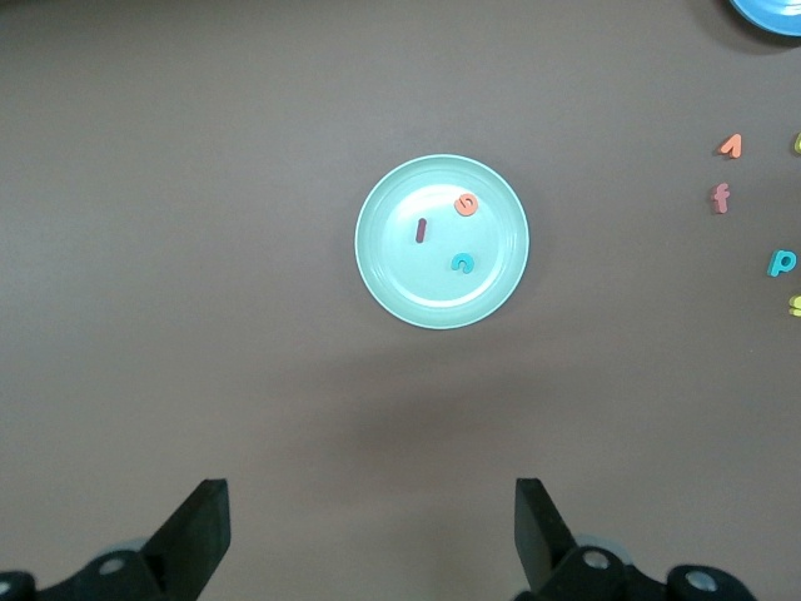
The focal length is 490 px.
How should I move — left/right, up/down — so the gripper aims at the mint-green plate located at (441, 282), in centimeters?
=> right 5.3, up 5.4
Quick check: fingertips to the mint-green plate located at (441, 282), along the approach axis, how far, in centimeters? Leave out the unit.
=> 41.7
